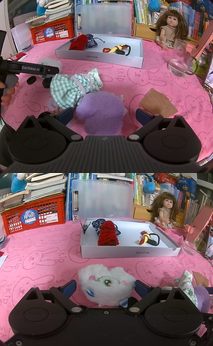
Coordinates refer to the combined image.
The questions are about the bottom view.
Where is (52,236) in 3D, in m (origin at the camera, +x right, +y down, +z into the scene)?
(-0.189, -0.074, 0.312)

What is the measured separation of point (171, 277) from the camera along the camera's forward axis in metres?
0.192

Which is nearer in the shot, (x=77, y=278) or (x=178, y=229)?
(x=77, y=278)

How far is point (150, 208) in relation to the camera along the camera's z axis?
0.514 m

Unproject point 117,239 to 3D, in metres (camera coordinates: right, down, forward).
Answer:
(0.028, -0.042, 0.245)

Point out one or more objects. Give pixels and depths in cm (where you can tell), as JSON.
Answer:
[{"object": "pink tabletop", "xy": [39, 255], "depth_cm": 22.0}, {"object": "white tray", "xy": [130, 252], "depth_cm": 23.0}, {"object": "blue patterned pouch", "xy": [97, 225], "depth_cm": 32.1}, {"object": "white plush toy", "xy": [106, 284], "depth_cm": 12.4}, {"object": "yellow-and-red hair tie", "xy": [147, 238]}]

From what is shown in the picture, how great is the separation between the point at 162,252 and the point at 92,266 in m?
0.204

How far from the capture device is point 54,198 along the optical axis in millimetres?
334

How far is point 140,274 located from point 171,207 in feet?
1.676

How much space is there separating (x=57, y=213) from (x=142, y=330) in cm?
48.2

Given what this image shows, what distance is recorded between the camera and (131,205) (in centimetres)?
46.5

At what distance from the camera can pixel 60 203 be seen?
1.174 feet

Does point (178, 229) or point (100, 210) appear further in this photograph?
point (178, 229)

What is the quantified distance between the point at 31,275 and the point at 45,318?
173 millimetres

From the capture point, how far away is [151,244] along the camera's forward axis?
0.297 metres

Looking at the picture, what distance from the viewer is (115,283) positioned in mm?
125

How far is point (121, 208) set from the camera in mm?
464

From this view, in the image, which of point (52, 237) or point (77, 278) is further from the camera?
point (52, 237)
